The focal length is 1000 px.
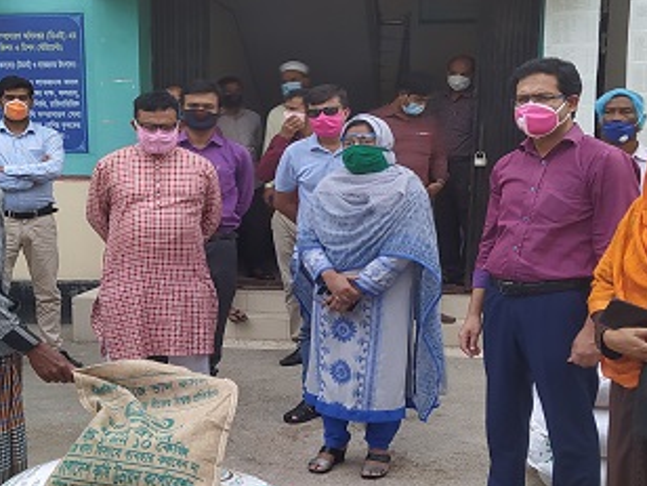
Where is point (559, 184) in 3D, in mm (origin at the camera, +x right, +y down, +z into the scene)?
(824, -204, 3543)

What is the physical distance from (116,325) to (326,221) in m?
1.04

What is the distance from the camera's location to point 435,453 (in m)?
4.87

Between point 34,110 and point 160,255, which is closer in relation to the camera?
point 160,255

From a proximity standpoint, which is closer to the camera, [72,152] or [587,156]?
[587,156]

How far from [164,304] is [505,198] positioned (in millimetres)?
1616

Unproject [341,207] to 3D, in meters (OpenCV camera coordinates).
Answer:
(0.08, -0.15, 4.37)

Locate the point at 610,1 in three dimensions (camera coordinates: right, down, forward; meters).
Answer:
(1.94, -1.64, 6.94)

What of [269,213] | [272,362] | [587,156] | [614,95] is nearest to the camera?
[587,156]

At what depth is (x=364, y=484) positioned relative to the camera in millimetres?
4408

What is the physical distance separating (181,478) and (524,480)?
1.79 metres

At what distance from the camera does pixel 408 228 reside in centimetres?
431

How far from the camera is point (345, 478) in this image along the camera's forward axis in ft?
14.7

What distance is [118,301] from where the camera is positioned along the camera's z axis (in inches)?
175

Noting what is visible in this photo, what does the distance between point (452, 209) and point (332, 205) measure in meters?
3.66

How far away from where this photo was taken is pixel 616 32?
6.95 metres

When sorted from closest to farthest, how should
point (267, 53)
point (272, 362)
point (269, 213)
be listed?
point (272, 362) < point (269, 213) < point (267, 53)

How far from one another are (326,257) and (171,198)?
2.41 ft

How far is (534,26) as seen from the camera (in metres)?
7.19

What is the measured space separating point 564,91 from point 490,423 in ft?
4.15

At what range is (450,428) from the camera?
5.27 m

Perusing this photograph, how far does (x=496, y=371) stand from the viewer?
374 centimetres

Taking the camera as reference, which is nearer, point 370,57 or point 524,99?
point 524,99
